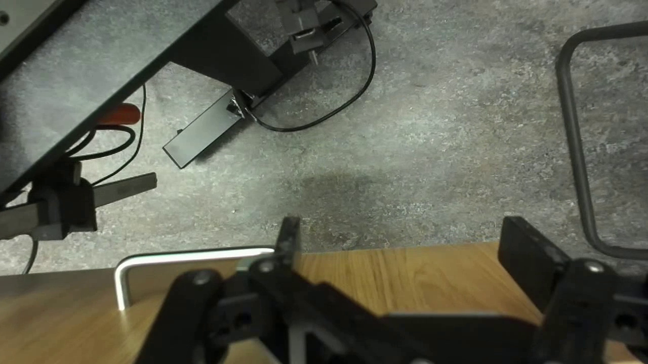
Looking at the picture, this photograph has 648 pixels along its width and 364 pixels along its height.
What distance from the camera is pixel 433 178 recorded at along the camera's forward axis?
0.968 meters

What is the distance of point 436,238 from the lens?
99.2 centimetres

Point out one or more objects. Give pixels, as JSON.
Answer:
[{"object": "silver bar handle", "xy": [198, 256]}]

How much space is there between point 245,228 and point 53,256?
1.876ft

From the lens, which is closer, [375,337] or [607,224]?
[375,337]

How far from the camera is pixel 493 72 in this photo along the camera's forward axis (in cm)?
91.9

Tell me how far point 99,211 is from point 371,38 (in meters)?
0.872

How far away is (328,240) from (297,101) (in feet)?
1.248

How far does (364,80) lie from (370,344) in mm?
918

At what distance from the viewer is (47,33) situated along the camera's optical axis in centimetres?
19.9

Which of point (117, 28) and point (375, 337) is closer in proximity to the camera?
point (375, 337)

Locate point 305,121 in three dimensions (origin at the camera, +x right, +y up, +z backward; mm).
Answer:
(-53, 160, -964)

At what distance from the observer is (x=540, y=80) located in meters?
0.915

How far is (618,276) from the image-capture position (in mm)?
114

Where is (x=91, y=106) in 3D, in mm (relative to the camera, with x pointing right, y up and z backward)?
(-130, 42, -207)

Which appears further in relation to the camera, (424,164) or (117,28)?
(424,164)

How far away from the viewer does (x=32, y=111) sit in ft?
0.685

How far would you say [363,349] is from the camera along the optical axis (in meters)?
0.075
